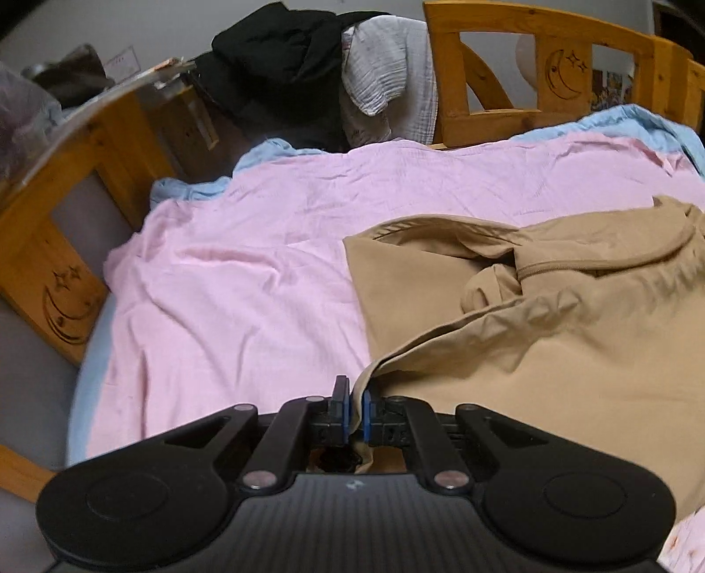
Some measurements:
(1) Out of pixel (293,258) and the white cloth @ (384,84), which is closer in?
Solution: pixel (293,258)
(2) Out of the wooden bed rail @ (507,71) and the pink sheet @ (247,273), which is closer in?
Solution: the pink sheet
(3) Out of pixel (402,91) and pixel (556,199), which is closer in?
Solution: pixel (556,199)
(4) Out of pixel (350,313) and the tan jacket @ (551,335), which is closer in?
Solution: the tan jacket @ (551,335)
